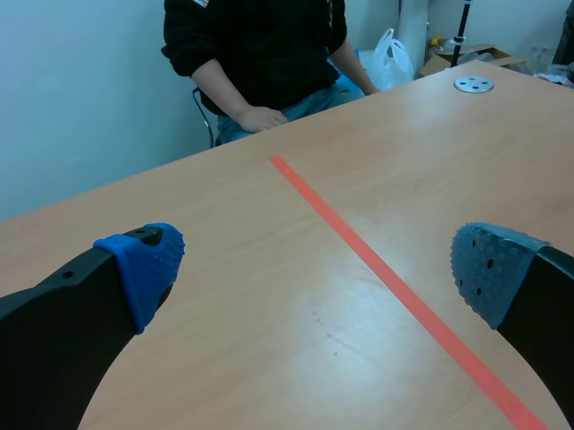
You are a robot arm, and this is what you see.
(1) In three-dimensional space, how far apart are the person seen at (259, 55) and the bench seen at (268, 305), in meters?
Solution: Somewhere around 0.700 meters.
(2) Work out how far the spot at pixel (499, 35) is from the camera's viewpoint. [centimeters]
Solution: It's about 233.0 centimeters away.
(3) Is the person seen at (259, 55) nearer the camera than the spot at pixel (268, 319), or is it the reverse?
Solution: The spot at pixel (268, 319) is in front.
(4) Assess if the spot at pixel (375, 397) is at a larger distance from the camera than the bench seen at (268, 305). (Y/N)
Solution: N
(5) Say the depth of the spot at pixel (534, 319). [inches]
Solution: I'd estimate 3.3 inches.
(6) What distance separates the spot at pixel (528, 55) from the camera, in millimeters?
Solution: It's 2384 millimeters away.
